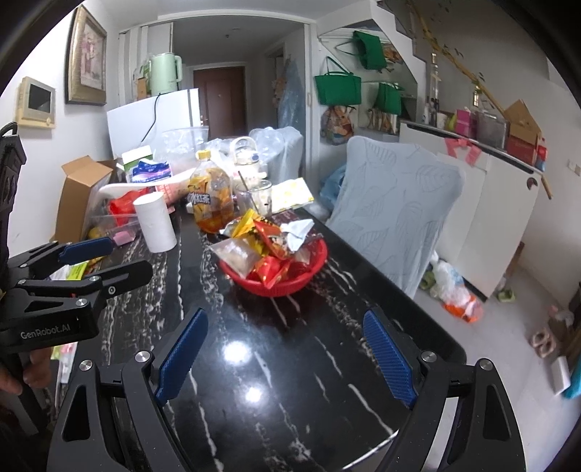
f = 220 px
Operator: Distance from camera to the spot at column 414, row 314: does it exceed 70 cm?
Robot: No.
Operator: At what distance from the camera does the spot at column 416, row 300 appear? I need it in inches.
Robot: Roughly 48.9 in.
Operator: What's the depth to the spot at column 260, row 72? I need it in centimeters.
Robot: I'd estimate 270.3 cm.
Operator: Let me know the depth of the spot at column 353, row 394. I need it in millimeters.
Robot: Somewhere near 218 mm.
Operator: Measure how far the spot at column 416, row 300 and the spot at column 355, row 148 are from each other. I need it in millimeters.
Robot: About 1063 mm.
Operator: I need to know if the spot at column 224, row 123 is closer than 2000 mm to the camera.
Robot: No.
